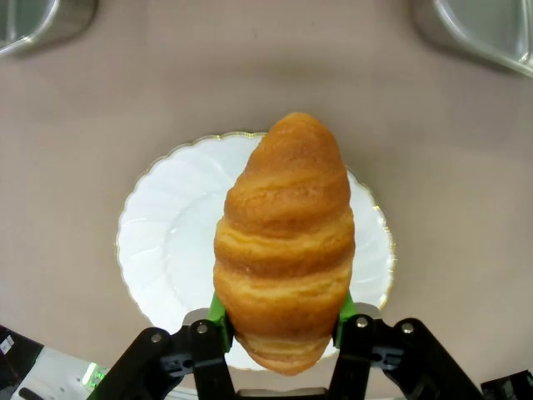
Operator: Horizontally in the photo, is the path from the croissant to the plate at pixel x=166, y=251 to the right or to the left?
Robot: left
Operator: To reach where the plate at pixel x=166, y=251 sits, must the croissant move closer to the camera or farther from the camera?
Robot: farther
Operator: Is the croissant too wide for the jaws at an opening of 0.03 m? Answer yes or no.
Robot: yes
